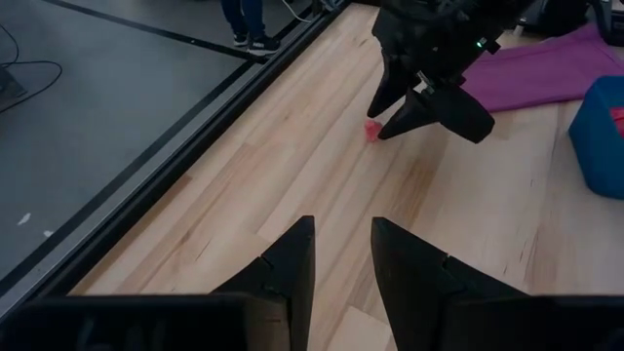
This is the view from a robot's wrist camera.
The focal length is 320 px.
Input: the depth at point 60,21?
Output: 254.9 cm.
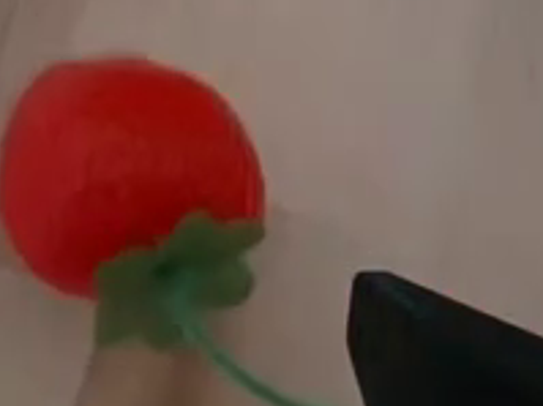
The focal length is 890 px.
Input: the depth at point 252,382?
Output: 15.5 cm.
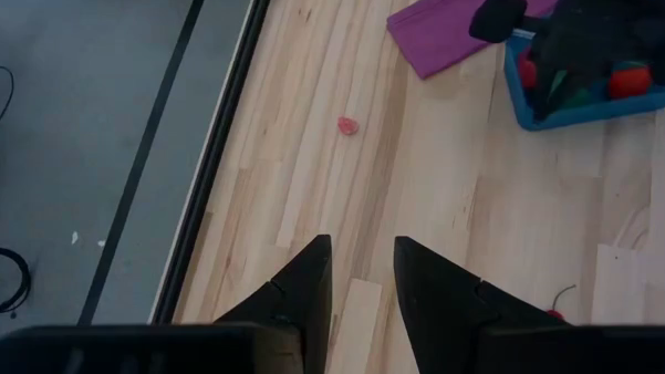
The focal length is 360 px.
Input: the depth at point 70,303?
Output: 157.4 cm.
